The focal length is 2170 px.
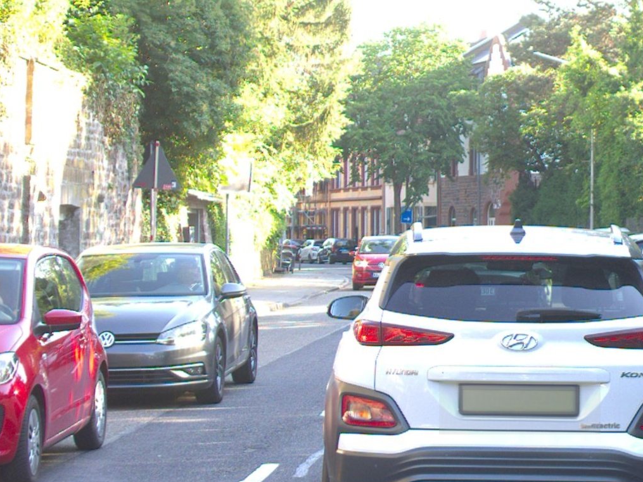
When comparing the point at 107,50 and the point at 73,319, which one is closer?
the point at 73,319

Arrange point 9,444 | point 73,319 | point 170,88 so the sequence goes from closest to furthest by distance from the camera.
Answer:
point 9,444
point 73,319
point 170,88

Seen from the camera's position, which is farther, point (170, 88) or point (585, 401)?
point (170, 88)

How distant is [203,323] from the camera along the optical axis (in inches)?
754

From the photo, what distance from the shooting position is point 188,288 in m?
20.0

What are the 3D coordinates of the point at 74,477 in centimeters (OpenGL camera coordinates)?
(-152, -145, -1348)

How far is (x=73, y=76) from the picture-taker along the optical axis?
30.9m

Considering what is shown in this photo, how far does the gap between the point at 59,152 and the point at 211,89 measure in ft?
30.7

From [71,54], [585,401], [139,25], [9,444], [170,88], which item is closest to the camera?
[585,401]

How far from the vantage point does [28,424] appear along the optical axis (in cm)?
1262

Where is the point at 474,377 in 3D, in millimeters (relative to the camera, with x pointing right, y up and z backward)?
(655, -580, -9303)

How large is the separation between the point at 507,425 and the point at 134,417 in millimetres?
8721

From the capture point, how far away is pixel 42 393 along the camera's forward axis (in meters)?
12.8

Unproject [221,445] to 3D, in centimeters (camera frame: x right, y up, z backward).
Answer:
(-70, -144, -1537)

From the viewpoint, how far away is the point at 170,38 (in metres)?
38.8

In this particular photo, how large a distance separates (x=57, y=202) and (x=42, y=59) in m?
2.09

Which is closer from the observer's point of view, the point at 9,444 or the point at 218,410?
the point at 9,444

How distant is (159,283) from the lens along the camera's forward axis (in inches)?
869

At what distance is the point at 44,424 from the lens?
1282 cm

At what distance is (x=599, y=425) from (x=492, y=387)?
19.2 inches

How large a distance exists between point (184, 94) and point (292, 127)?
25564mm

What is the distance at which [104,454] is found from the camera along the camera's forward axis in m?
14.9

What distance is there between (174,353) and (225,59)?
71.0ft
